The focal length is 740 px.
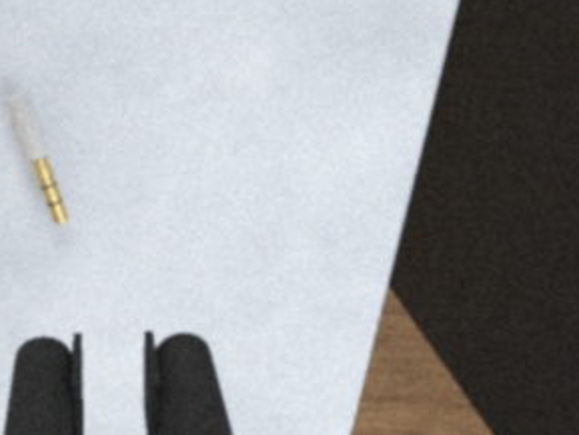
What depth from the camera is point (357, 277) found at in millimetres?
331

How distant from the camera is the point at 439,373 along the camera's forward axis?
1.548 m

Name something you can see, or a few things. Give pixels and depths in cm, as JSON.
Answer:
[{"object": "plug", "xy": [37, 151], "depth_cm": 25.8}]

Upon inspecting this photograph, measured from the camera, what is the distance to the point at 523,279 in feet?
2.904

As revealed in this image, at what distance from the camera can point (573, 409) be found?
2.654ft

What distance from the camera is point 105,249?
0.968 ft
